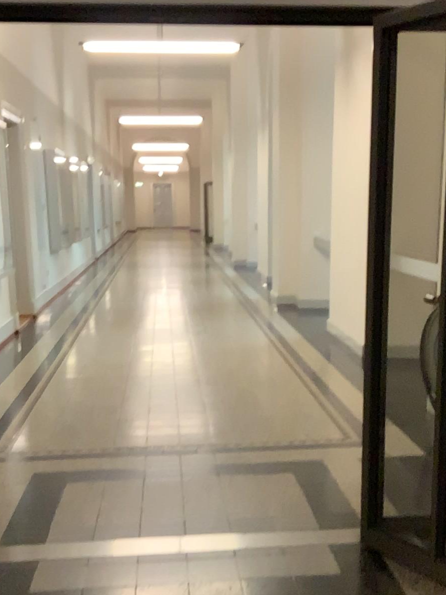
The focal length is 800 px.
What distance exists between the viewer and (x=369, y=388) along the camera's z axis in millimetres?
3237

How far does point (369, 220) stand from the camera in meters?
3.17

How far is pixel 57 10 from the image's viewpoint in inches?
122

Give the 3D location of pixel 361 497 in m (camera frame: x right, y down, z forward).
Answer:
(0.58, 0.84, 3.30)

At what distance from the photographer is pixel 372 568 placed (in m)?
3.08

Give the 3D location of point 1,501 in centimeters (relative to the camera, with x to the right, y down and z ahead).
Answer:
(-108, 99, 386)

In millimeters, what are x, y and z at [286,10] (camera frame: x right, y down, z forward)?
(241, -1075, 3112)

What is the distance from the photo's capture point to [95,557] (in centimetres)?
325

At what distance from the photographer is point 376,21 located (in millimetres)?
3069

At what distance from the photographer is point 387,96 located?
3.07 m

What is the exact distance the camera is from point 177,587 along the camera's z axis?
9.75 feet

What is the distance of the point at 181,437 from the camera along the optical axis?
487 cm
